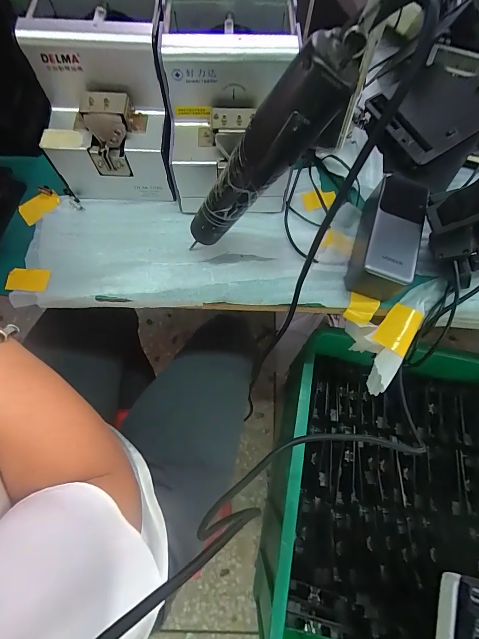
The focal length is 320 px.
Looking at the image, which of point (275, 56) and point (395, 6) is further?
point (275, 56)

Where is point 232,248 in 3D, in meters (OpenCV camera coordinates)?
(-0.008, -0.080, 0.355)

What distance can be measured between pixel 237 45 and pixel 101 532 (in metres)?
0.373

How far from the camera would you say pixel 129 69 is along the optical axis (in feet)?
1.023

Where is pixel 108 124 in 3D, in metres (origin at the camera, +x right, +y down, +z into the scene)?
(-0.132, -0.196, 0.319)

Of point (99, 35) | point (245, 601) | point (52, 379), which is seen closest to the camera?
point (52, 379)

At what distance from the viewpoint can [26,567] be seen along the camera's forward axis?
149 mm

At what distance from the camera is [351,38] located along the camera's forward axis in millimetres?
155

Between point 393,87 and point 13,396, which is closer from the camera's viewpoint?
point 13,396

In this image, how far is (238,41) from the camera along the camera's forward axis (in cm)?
26.4

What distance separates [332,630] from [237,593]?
1.309ft

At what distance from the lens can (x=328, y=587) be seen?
0.572 metres

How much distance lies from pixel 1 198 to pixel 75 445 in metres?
0.339

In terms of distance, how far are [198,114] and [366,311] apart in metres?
0.271

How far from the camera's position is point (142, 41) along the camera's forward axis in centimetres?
29.0

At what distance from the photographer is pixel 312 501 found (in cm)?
62.4

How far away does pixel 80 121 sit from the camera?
327 mm

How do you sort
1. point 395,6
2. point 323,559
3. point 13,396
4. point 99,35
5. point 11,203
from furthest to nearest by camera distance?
point 323,559 > point 11,203 > point 99,35 > point 13,396 > point 395,6

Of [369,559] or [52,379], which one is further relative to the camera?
[369,559]

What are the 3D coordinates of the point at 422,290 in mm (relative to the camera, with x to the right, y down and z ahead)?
(204, -32, 354)

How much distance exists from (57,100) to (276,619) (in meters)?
0.723

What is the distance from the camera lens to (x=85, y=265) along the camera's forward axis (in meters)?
0.364

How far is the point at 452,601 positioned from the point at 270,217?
591 millimetres
